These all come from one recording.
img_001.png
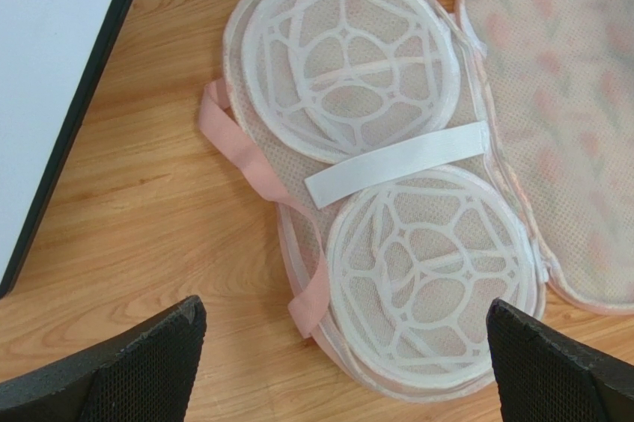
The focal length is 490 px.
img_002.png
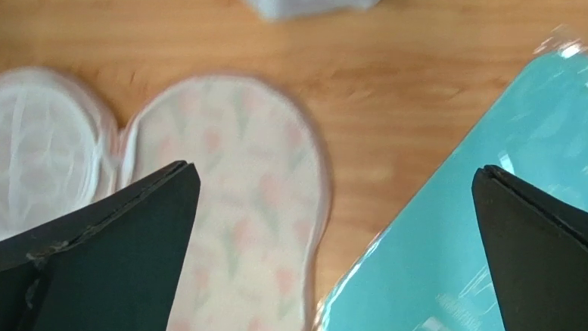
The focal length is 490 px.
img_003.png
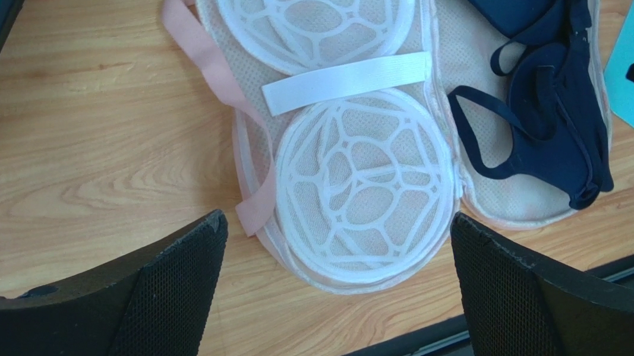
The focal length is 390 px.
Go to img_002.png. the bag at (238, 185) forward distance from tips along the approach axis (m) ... 0.14
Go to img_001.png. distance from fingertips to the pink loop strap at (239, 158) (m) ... 0.20
